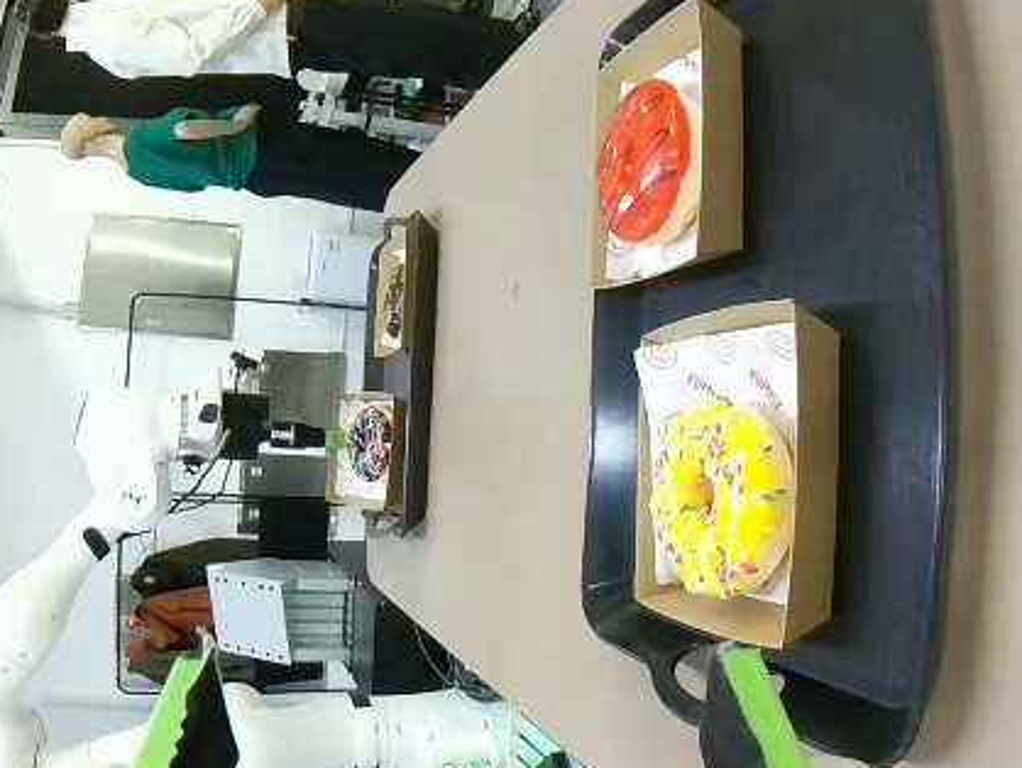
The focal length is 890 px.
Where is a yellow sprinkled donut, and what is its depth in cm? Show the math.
Position in the image: (722, 465)
Endpoints: (717, 595), (726, 402)
Apparent span = sqrt((726 - 717)**2 + (595 - 402)**2) = 193 px
Real span ~ 8.8 cm
Depth = focal length * real span / apparent span = 890 * 8.8 / 193 = 40.6 cm
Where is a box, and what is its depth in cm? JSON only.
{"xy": [695, 28], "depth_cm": 41.8}
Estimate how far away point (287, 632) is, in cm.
221.0
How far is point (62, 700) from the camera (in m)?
4.314
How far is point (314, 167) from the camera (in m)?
3.043
